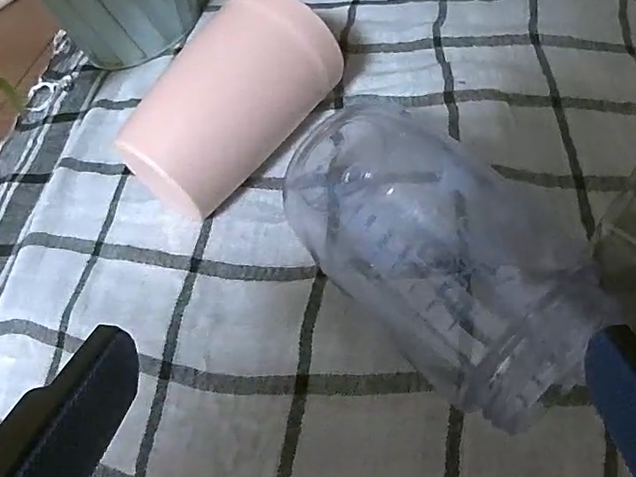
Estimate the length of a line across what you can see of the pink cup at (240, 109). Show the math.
True size ≈ 6.4 cm
Opposite edges: (181, 52), (277, 145)
Apparent size = √((277 − 181)² + (145 − 52)²) = 134 px
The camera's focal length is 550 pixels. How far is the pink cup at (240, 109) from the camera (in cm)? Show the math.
Depth = focal length × true size ÷ apparent size = 550 × 6.4 ÷ 134 = 26.3 cm
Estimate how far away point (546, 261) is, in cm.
15.3
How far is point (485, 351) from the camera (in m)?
0.145
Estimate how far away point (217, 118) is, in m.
0.234
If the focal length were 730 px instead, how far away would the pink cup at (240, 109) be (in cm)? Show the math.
Depth = focal length × true size ÷ apparent size = 730 × 6.4 ÷ 134 = 34.9 cm
